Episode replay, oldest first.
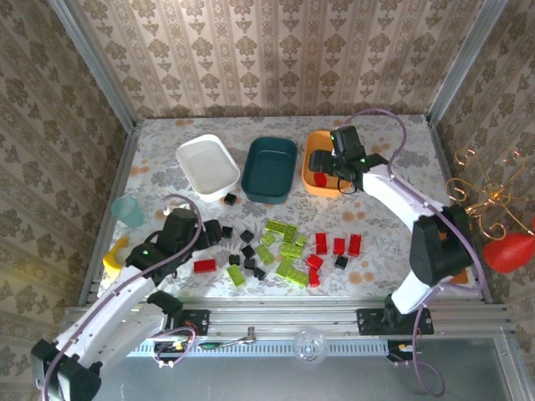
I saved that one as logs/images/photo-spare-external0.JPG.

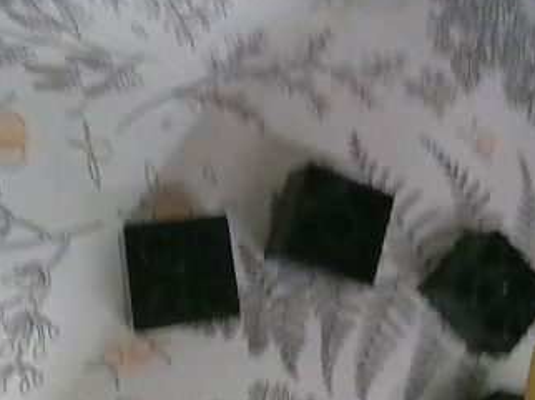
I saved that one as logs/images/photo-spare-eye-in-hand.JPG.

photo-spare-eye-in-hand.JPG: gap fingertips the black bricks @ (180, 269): 4 in
